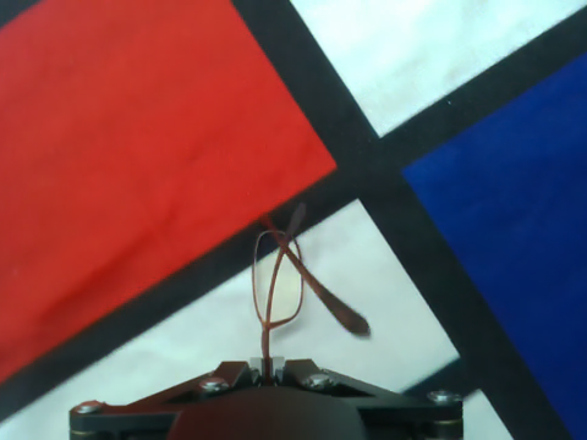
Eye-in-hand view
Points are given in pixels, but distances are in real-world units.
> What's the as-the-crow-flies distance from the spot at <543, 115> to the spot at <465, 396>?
15.0 cm
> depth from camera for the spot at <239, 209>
29.6 cm
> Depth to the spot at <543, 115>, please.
29.0 cm
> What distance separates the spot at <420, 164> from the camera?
29.2 cm
